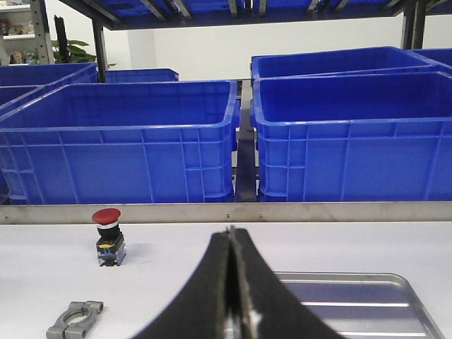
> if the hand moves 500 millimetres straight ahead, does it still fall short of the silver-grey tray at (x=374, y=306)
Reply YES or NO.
NO.
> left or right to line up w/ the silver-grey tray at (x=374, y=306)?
Right.
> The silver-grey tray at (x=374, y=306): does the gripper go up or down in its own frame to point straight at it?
Down.
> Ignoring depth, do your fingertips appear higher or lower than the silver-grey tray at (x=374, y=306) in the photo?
Higher.
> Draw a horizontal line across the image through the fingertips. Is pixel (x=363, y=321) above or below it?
Below.
